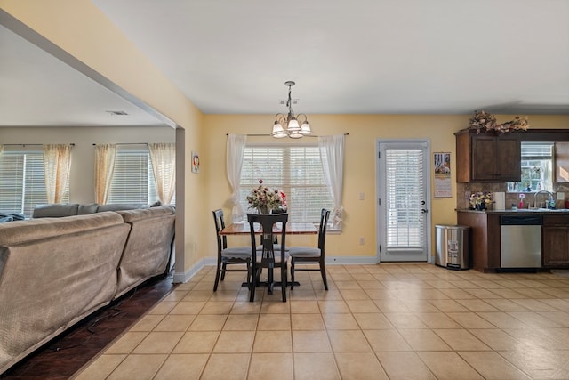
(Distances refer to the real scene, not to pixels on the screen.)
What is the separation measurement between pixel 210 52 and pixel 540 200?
226 inches

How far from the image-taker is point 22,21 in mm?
1500

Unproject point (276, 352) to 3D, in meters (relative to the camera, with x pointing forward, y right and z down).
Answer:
(2.19, -0.06, 1.23)

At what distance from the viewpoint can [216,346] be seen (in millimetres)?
2277

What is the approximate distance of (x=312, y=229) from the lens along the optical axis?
3406 millimetres

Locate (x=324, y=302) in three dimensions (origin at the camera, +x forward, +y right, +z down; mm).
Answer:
(3189, 438, 1240)

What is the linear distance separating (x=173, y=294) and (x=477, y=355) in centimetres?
308

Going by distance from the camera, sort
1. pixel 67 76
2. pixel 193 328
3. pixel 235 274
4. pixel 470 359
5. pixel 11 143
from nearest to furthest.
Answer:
pixel 470 359, pixel 193 328, pixel 67 76, pixel 235 274, pixel 11 143

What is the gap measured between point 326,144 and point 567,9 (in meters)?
3.14

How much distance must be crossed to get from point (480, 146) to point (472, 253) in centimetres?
171

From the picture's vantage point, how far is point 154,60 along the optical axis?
2.99 metres

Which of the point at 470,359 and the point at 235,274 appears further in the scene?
the point at 235,274

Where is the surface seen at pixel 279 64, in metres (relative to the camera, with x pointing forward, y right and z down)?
(3.06, -0.05, -1.33)

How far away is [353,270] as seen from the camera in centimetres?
455

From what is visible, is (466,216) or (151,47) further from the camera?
(466,216)

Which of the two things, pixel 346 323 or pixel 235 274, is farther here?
pixel 235 274

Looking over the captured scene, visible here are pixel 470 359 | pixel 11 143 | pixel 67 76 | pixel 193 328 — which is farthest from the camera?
pixel 11 143

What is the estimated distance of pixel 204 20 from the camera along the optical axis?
2299mm

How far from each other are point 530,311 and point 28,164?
27.5ft

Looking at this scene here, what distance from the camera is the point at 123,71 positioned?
246 cm

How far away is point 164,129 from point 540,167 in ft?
22.9

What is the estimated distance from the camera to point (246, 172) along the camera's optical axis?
4953 millimetres

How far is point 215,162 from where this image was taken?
4.94m
